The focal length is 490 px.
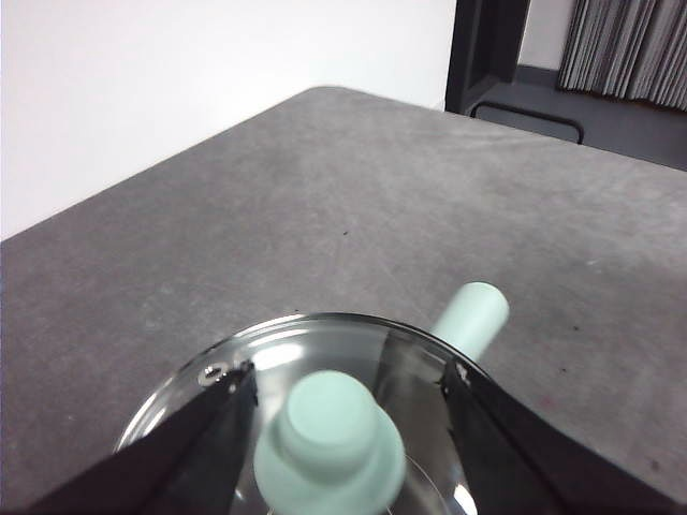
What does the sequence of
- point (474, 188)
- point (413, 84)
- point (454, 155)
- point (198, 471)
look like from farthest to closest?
point (413, 84) → point (454, 155) → point (474, 188) → point (198, 471)

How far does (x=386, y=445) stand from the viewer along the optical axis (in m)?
0.159

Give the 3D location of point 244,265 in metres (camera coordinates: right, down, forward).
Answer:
(-0.107, 0.007, 0.484)

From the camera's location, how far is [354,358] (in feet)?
0.773

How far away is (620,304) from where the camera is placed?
17.81 inches

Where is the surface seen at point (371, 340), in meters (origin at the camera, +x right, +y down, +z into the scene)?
(0.010, 0.040, 0.238)

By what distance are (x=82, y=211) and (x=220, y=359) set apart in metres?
0.425

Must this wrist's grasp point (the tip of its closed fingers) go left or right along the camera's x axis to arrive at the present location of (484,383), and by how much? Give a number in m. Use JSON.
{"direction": "right", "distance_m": 0.027}

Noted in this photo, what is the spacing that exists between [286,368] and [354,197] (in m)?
0.379

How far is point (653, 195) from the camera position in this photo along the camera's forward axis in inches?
23.53

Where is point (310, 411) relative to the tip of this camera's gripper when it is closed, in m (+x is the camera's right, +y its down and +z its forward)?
(-0.014, 0.018, 0.027)

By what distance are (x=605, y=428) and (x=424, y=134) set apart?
0.479 m

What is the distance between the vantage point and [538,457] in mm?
77

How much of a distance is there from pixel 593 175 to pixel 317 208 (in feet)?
1.185

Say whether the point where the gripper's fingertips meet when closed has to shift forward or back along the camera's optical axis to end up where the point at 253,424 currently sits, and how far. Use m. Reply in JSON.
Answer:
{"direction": "forward", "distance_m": 0.082}

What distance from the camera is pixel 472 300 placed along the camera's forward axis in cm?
28.7

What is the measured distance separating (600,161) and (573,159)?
0.036 meters

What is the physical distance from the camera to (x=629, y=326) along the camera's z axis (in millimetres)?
431

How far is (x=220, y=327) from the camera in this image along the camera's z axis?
420mm

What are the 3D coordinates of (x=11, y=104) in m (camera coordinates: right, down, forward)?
(-0.328, -0.148, 0.470)

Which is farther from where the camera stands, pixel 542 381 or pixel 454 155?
pixel 454 155

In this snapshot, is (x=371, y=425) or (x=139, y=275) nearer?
(x=371, y=425)

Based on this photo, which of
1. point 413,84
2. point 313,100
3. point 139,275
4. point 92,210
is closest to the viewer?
point 139,275

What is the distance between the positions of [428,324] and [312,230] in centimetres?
17.6

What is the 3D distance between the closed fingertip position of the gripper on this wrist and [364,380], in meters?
0.114

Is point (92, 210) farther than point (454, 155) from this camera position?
No

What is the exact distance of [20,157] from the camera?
1.622 feet
